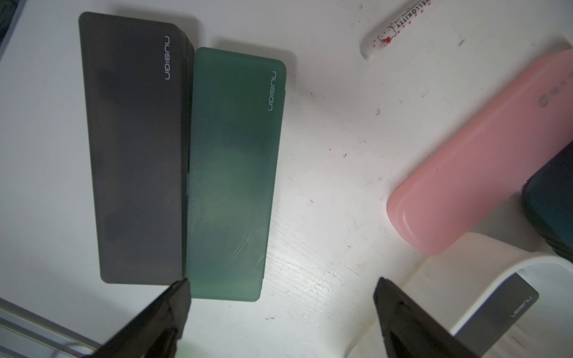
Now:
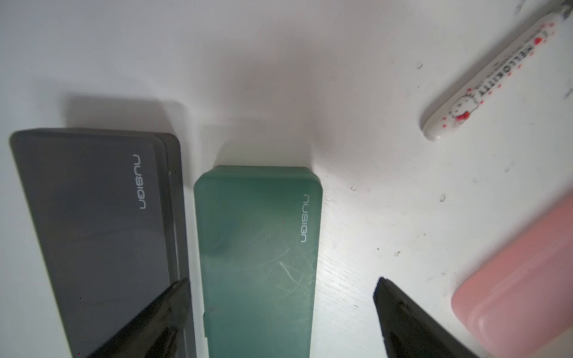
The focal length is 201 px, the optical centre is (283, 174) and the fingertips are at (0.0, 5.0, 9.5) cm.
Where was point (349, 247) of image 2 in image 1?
[308, 144]
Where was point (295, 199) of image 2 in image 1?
[266, 75]
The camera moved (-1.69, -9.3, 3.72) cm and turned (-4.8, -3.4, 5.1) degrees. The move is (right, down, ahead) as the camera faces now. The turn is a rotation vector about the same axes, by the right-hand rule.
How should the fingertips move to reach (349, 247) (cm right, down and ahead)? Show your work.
Match in image 1: (308, 144)
Lens distortion: small
With the camera's turn undone = (308, 144) rotated by (4.8, 3.4, -5.1) degrees = (317, 123)
Shift in y = 123 - 247 = -124 px
Pixels from centre = 123 - 174 = -51 px
Depth = (focal length * move down - pixels from centre * move ahead) / shift = (201 * (-9.3) - (-51) * 3.72) / (-124) = (-1869.3 - (-189.72)) / (-124) = -1679.58 / (-124) = 13.5 cm
Right of the camera ≈ 4.4 cm
Down from the camera ≈ 4.6 cm
Offset = (right, down, depth) - fingertips = (4.4, 4.6, 13.5) - (0.0, 5.0, 9.5) = (4.4, -0.4, 4.0) cm
If I closed now, would that point be between the fingertips? no
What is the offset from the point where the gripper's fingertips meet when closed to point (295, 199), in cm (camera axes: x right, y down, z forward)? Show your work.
Match in image 1: (266, 75)
Lens distortion: small
With the camera's turn undone = (266, 75) rotated by (4.8, 3.4, -5.1) degrees = (268, 55)
Shift in y = 55 - 199 = -144 px
Pixels from centre = 55 - 174 = -119 px
Depth = (focal length * move down - pixels from centre * move ahead) / shift = (201 * (-9.3) - (-119) * 3.72) / (-144) = (-1869.3 - (-442.68)) / (-144) = -1426.62 / (-144) = 9.9 cm
Right of the camera = (x - centre x) * depth / focal length = (295 - 283) * 9.9 / 201 = 0.6 cm
Down from the camera = (y - centre y) * depth / focal length = (199 - 174) * 9.9 / 201 = 1.2 cm
Offset = (right, down, depth) - fingertips = (0.6, 1.2, 9.9) - (0.0, 5.0, 9.5) = (0.6, -3.8, 0.4) cm
If I closed now, would that point be between the fingertips? no
